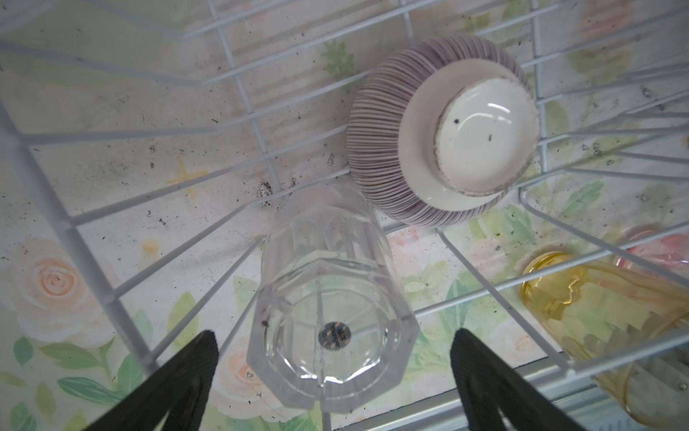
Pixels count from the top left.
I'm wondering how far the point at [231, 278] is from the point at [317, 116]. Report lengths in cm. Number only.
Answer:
14.4
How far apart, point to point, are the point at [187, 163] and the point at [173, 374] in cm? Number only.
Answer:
14.9
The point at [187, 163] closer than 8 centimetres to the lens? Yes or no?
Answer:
No.
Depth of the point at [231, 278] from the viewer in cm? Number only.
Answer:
20.7
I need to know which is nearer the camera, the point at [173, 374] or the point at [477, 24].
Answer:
point at [173, 374]
